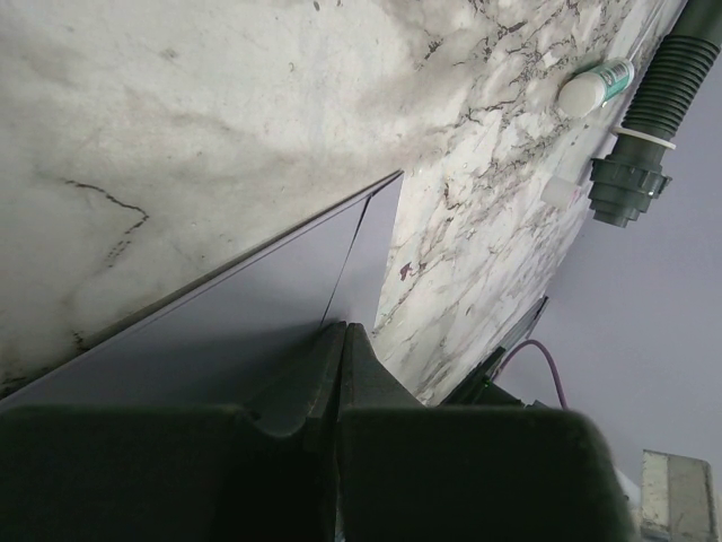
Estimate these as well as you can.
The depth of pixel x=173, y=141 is 6.9 centimetres.
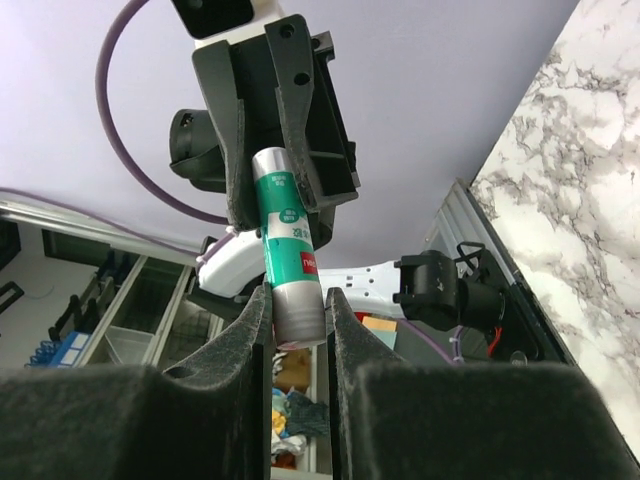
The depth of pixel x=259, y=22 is 22.6 centimetres.
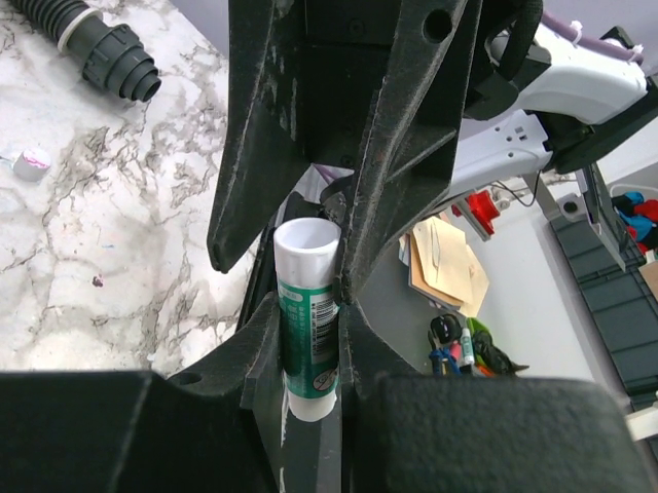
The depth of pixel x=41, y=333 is 28.5 centimetres.
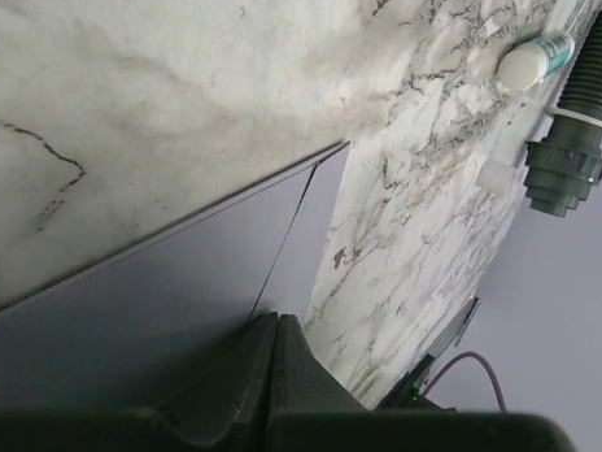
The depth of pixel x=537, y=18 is 26.4 centimetres.
